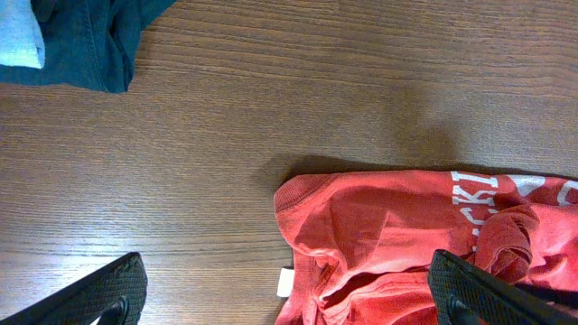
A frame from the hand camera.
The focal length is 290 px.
- is point x=163, y=18 closer than 0.46 meters to the camera
- Yes.
- which is nearer, point x=450, y=311 or point x=96, y=268
- Point x=450, y=311.
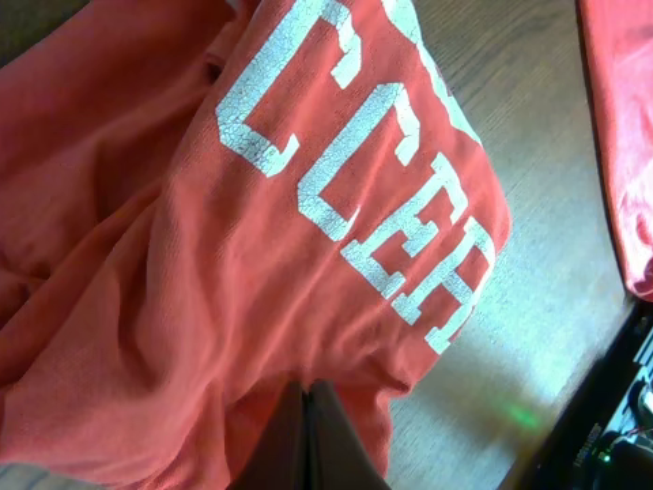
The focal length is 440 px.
- is point x=49, y=241 closer than 0.3 meters to the camera
- Yes.
- which is nearer, point x=207, y=285 or point x=431, y=419
- Point x=207, y=285.
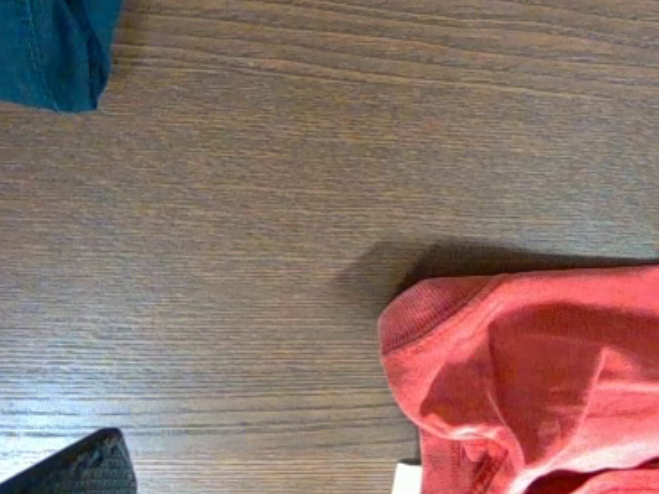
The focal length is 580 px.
- is point x=258, y=140 closer than 0.12 meters to the camera
- No.
- which is nearer, point x=314, y=480 or point x=462, y=348
- Point x=462, y=348.
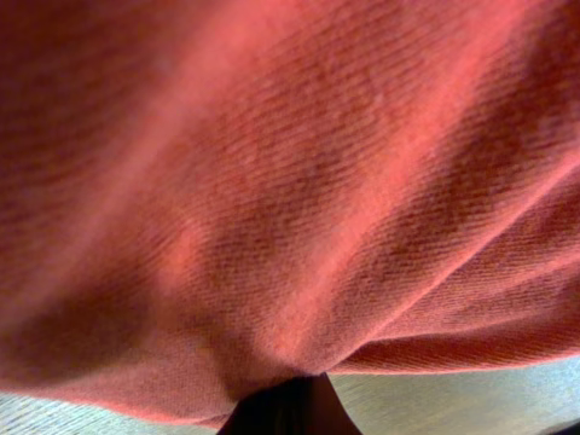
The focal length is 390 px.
- is point x=278, y=416 closer than 0.2 meters to the camera
- Yes.
- which is nearer, point x=278, y=167 or point x=578, y=328
- Point x=278, y=167.
